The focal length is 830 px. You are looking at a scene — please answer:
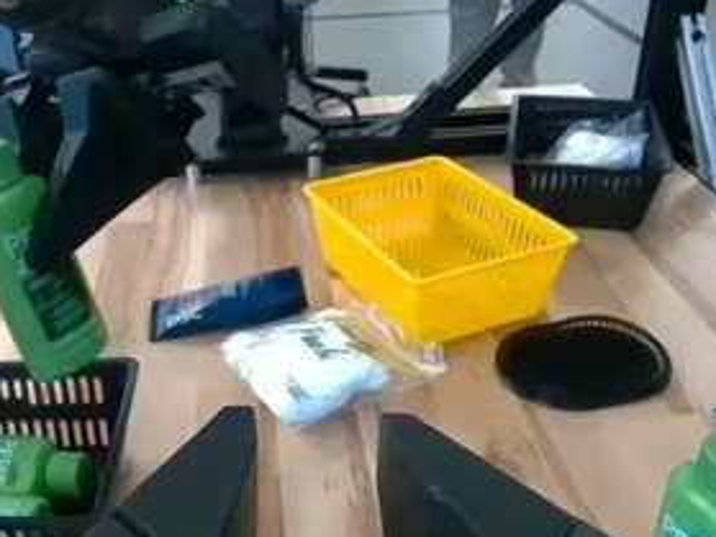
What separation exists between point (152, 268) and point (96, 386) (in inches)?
8.94

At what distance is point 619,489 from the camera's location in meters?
0.434

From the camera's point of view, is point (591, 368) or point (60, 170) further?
point (591, 368)

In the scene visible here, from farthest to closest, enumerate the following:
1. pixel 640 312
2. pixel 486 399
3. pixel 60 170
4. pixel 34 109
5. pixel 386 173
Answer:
pixel 386 173
pixel 640 312
pixel 486 399
pixel 34 109
pixel 60 170

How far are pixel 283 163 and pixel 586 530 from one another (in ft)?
2.477

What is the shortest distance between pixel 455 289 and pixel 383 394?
0.256 ft

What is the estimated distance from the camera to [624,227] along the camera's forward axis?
0.696 meters

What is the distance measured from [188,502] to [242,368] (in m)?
0.423

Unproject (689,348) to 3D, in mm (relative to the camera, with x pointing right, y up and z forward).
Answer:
(204, -51, 550)

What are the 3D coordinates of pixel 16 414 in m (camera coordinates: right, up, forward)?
(-0.182, -0.078, 0.420)

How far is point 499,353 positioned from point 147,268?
27.6cm

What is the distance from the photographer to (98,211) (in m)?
0.331

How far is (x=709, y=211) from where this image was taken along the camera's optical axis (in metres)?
0.731

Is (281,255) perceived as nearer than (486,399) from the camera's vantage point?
No

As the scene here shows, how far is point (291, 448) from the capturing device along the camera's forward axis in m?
0.453

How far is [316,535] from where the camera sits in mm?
398

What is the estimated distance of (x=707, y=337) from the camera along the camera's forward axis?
1.836 ft

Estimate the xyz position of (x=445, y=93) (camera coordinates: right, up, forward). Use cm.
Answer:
(7.9, 16.4, 81.7)

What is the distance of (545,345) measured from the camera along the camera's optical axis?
0.542 metres

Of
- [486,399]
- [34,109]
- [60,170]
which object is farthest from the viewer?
[486,399]

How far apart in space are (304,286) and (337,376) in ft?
0.397

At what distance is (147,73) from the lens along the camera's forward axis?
12.85 inches
